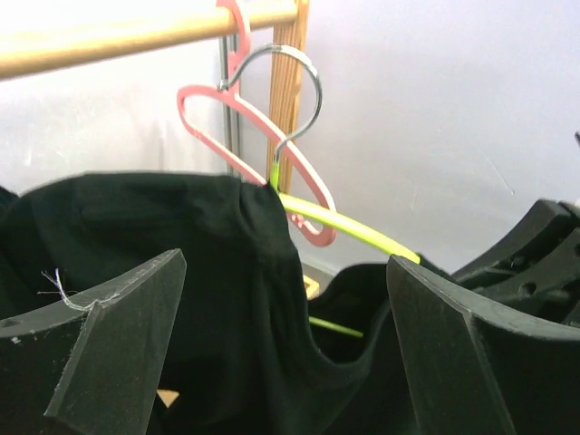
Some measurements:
Which is nearer in depth, the surface at (x=76, y=245) or the surface at (x=441, y=50)? Answer in a sentence.
Of the surface at (x=76, y=245) and the surface at (x=441, y=50), nearest the camera position is the surface at (x=76, y=245).
Give the depth of the surface at (x=19, y=139) relative to the camera. Answer in a sentence.
Along the camera's viewing axis, the surface at (x=19, y=139) is 464 mm out.
Please compare the surface at (x=227, y=90) and the surface at (x=367, y=31) and say which is nearer to the camera. Answer in a sentence.
In the depth comparison of the surface at (x=227, y=90) and the surface at (x=367, y=31), the closer one is the surface at (x=227, y=90).
Range to the surface at (x=102, y=166)? Answer in a sentence.
Looking through the camera, the surface at (x=102, y=166) is about 587 mm away.
How far away from the viewer does the surface at (x=209, y=52) sit? Answer in a sentence.
The picture puts the surface at (x=209, y=52) at a depth of 702 mm.
Estimate the real-world distance between the surface at (x=227, y=90) and the surface at (x=102, y=166). Answer in a sentence.
The surface at (x=102, y=166) lies at a distance from the surface at (x=227, y=90) of about 276 mm.
